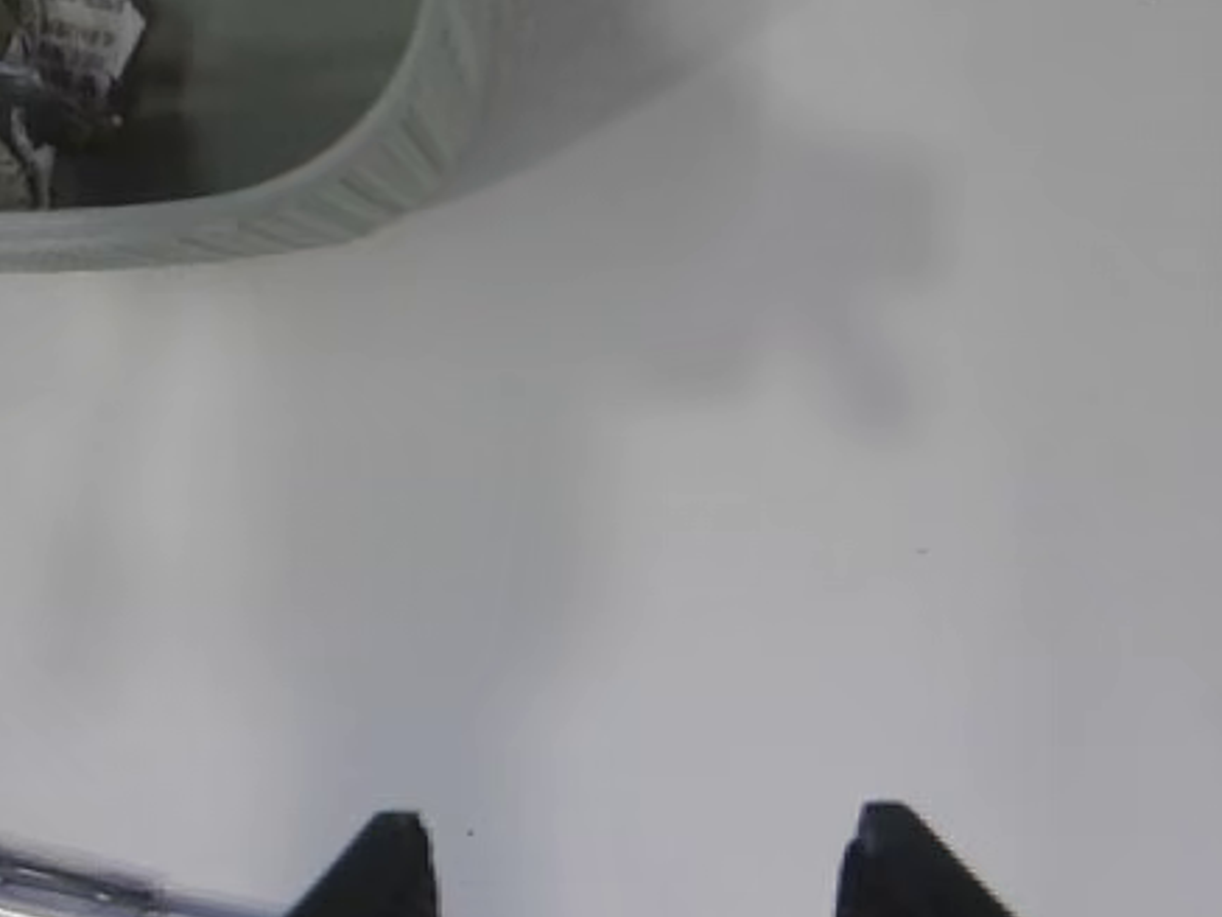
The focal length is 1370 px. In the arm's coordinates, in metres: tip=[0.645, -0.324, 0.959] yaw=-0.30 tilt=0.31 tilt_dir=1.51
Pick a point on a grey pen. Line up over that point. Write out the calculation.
Grey pen: pixel (54, 898)
Going straight down, the gripper lands at: (676, 579)
Gap right in the picture: about -0.128 m
Gap up in the picture: about -0.066 m
Picture right, in the arm's axes = (cos(yaw), sin(yaw)) = (cos(-0.30), sin(-0.30)) = (0.955, -0.296)
Picture up, in the arm's axes = (-sin(yaw), cos(yaw)) = (0.296, 0.955)
Move = gap right * picture right + gap up * picture up = -0.128 * (0.955, -0.296) + (-0.066) * (0.296, 0.955) = (-0.142, -0.025) m
Target = tip + move = (0.645, -0.324) + (-0.142, -0.025) = (0.503, -0.349) m
Length of the move = sqrt((-0.142)^2 + (-0.025)^2) = 0.144 m
Lined up before moving (within 0.02 m)? 0.144 >= 0.02, so no
